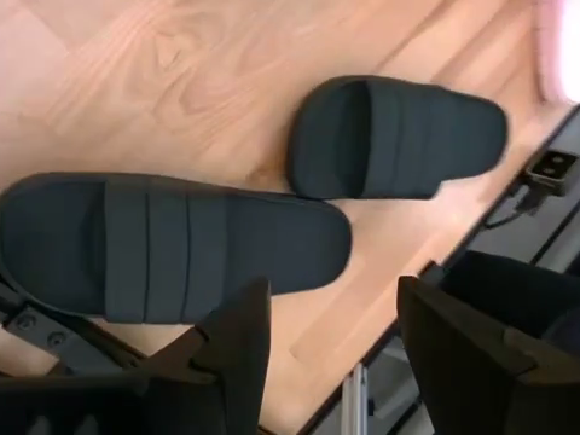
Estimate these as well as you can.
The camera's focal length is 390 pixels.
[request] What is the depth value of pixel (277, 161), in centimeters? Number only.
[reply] 30.3
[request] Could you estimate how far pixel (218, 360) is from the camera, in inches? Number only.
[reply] 2.4
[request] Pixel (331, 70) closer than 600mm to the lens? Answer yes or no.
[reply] yes
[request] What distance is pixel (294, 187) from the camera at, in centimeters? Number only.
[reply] 29.2
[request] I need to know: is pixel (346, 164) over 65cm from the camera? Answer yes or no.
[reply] no
